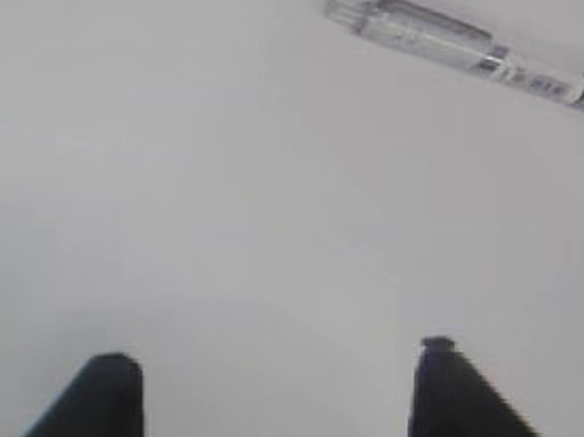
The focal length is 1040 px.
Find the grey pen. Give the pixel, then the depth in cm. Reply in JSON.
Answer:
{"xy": [517, 71], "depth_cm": 34.7}

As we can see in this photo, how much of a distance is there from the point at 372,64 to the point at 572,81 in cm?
7.0

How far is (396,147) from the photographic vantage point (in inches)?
13.47

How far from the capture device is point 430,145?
34.7cm

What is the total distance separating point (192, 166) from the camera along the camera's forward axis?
0.318m

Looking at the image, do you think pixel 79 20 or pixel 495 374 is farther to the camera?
pixel 495 374

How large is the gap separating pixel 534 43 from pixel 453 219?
0.068 meters

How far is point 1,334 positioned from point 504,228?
168 millimetres

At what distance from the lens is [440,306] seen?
350 millimetres

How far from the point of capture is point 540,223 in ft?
1.191

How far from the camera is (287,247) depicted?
12.99 inches

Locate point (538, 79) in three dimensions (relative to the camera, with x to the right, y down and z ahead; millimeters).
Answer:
(82, -47, 350)

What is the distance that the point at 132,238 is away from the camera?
31.2 centimetres

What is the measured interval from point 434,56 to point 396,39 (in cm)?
1.7

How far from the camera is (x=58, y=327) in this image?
30.5 centimetres

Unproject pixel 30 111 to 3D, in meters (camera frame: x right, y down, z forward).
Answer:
(-0.076, -0.031, 0.300)

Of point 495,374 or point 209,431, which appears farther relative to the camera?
point 495,374
